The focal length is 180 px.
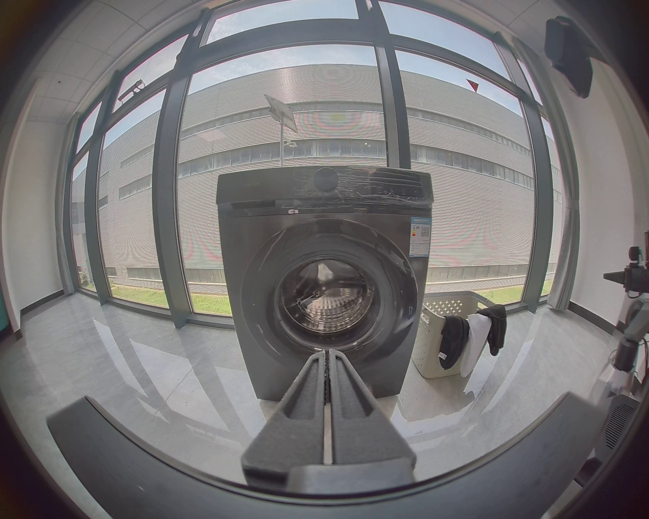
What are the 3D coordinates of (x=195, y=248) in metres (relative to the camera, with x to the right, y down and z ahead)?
(-0.887, -0.080, 1.042)

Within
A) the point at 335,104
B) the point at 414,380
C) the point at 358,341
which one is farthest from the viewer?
the point at 335,104

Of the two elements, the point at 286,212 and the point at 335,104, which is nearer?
the point at 286,212

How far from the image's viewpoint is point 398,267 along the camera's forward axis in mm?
428

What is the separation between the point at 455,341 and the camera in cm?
52.8

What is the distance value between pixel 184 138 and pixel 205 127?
19.5 centimetres

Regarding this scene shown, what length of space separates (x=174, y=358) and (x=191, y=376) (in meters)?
0.212

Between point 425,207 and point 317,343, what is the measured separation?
0.509 m

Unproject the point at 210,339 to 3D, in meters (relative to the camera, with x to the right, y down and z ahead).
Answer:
(-0.730, 0.513, 0.952)

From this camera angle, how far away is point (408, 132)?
2.356ft

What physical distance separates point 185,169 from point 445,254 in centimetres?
183.1

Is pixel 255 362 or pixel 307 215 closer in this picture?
pixel 307 215

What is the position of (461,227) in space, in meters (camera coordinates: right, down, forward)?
(0.885, -0.210, 0.944)

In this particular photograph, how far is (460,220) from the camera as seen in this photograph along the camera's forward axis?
93.6 centimetres

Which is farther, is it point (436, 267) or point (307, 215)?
point (436, 267)

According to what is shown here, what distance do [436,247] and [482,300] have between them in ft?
1.365

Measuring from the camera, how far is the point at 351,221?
1.324 ft

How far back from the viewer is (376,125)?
33.72 inches

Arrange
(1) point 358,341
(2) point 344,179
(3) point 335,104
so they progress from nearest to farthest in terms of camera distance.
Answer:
(2) point 344,179 < (1) point 358,341 < (3) point 335,104

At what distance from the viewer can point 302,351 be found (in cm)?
50.8

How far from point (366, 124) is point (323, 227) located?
2.873ft

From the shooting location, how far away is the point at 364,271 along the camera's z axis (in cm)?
45.4

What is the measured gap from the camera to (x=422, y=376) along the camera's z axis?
0.665m
